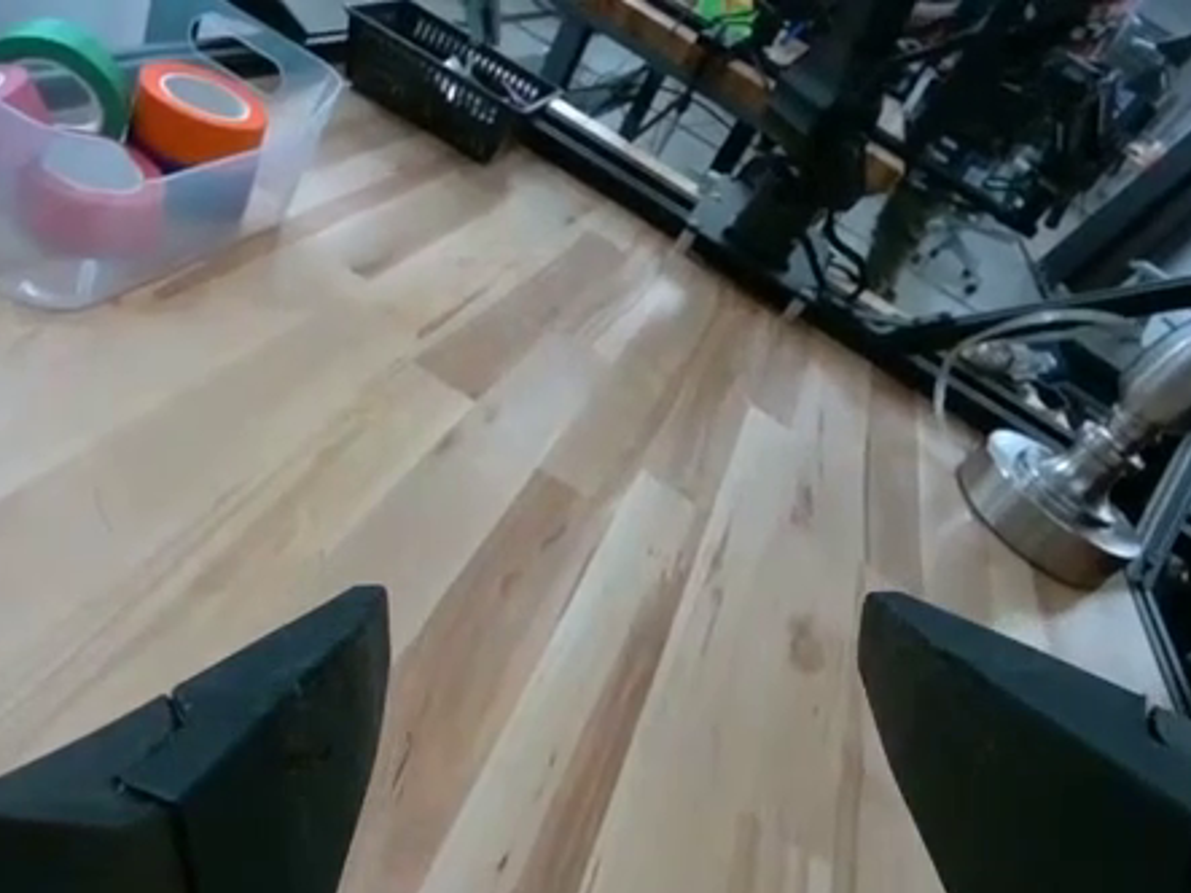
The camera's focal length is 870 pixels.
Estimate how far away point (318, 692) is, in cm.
8.1
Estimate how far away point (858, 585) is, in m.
0.486
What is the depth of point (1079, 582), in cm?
61.2
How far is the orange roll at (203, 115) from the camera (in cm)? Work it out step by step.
Real span ≈ 6.2 cm
Opposite edges: (135, 115), (264, 115)
Apparent span = 264 - 135 = 129 px
Distance from the camera = focal length · real span / apparent span = 870 · 6.2 / 129 = 41.8 cm
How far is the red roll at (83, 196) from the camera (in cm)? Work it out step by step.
Real span ≈ 5.4 cm
Opposite edges: (20, 196), (162, 196)
Apparent span = 162 - 20 = 142 px
Distance from the camera = focal length · real span / apparent span = 870 · 5.4 / 142 = 33.1 cm
